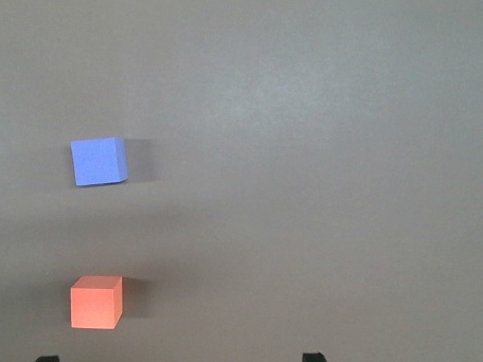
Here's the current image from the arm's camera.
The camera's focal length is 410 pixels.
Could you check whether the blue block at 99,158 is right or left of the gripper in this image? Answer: Left.
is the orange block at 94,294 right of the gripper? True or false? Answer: False.
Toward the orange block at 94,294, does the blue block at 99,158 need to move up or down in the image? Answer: Down.
